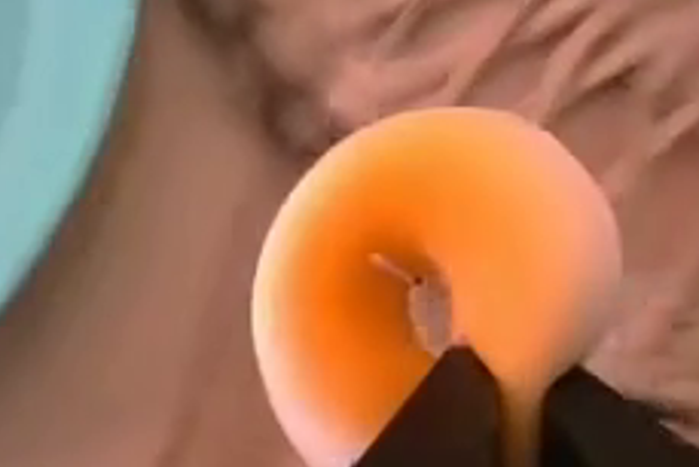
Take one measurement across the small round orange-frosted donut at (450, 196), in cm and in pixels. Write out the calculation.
Actual size ≈ 4.0 cm
Opposite edges: (256, 270), (598, 332)
Size in the image = √((598 - 256)² + (332 - 270)²) = 348 px
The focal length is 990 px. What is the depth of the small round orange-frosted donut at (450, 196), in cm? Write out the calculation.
Depth = focal length · actual size / size in the image = 990 · 4.0 / 348 = 11.4 cm
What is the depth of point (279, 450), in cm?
16.7
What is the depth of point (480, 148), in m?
0.110
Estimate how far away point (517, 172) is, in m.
0.108
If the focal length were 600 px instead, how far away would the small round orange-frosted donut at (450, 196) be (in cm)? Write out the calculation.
Depth = focal length · actual size / size in the image = 600 · 4.0 / 348 = 6.9 cm
